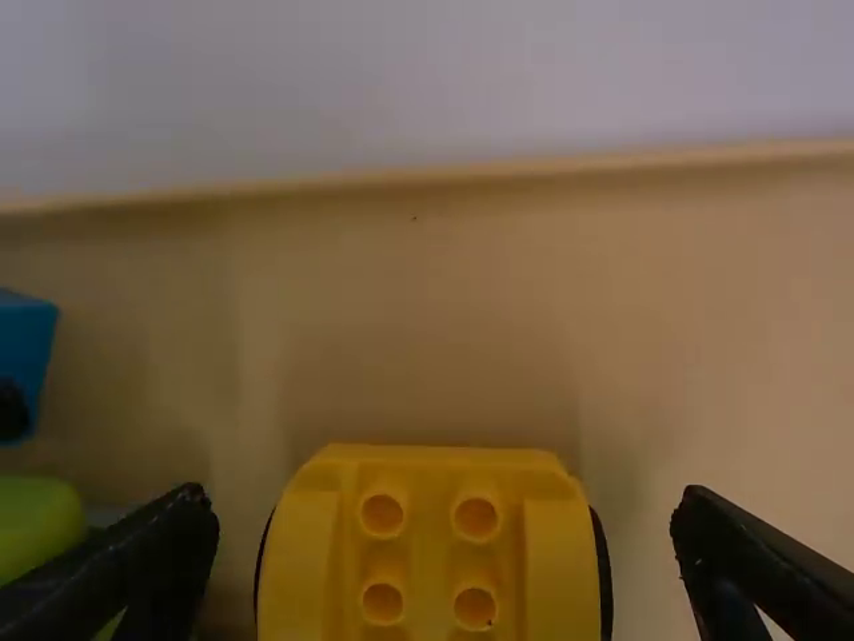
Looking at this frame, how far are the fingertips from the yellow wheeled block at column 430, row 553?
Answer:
0.3 inches
